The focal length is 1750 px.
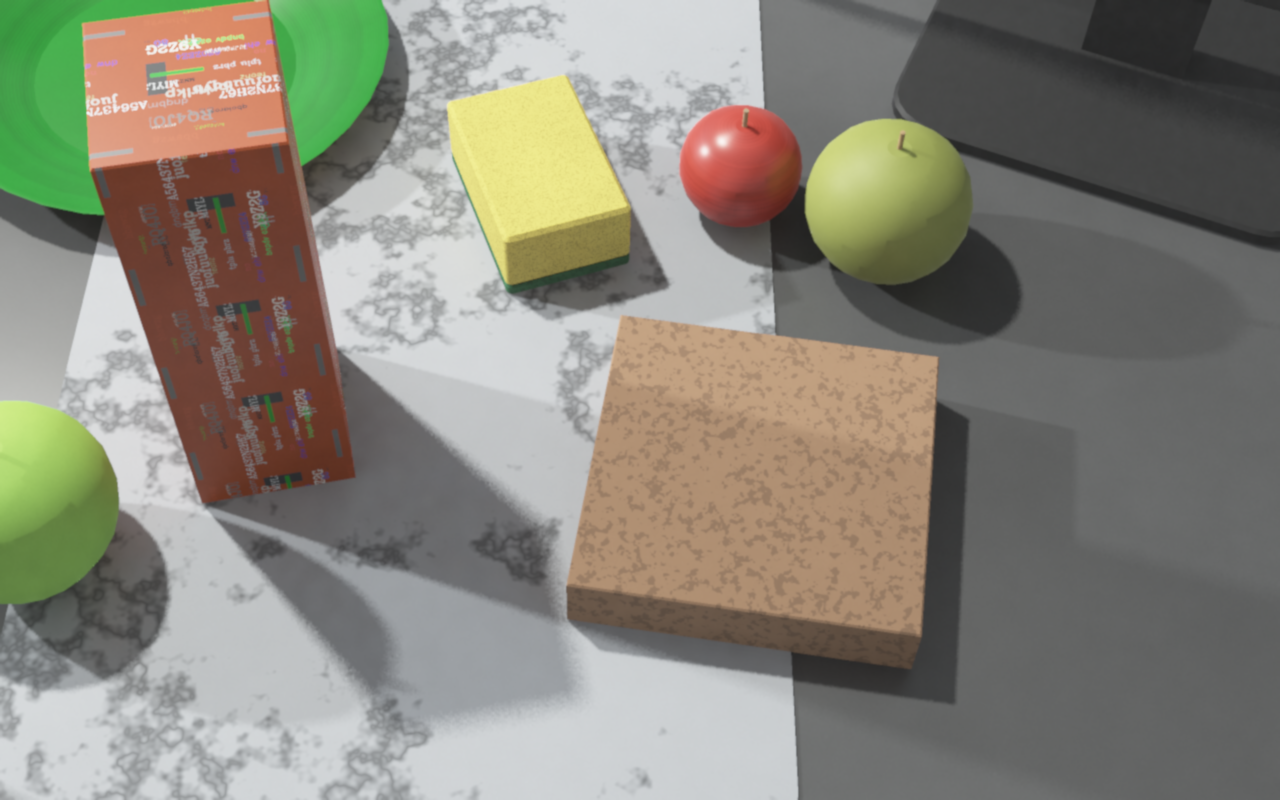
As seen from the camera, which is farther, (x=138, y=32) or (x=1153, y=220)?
(x=1153, y=220)

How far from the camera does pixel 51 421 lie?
706 mm

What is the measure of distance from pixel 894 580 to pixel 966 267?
0.204 meters

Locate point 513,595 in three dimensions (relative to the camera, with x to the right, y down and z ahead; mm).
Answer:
(-54, 83, 743)

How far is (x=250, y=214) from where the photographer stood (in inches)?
24.71

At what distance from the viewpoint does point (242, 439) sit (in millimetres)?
734

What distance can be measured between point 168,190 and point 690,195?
0.998ft

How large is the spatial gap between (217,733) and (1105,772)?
358 millimetres

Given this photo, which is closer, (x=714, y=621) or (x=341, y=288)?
(x=714, y=621)

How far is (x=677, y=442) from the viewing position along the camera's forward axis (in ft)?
2.477

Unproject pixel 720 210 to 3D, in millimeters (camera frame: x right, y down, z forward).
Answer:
(39, -91, 839)

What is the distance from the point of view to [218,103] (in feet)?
2.013

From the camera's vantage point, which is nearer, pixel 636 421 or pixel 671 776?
pixel 671 776

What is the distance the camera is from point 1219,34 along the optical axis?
3.096 feet

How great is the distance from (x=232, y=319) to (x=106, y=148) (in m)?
0.094

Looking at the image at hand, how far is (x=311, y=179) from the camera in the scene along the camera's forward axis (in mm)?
879

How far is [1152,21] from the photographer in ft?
2.962

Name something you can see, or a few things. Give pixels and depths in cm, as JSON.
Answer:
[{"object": "sponge", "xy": [539, 183], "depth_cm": 82.7}]
